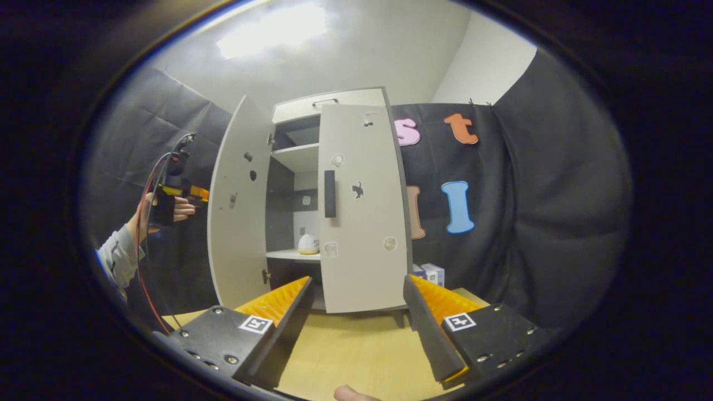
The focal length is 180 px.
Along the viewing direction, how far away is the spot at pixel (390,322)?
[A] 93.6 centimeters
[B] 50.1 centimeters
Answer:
B
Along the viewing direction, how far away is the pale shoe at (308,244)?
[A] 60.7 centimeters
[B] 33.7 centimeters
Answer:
A
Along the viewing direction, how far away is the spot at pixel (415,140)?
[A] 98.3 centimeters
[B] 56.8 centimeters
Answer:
A
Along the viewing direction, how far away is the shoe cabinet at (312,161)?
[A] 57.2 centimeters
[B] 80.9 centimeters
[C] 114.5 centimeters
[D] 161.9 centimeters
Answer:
B
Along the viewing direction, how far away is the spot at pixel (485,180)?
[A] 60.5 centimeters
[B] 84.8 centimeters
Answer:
B
